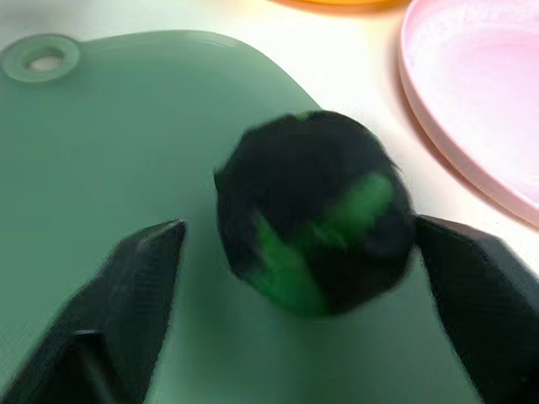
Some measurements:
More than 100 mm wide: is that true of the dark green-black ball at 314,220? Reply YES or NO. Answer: NO
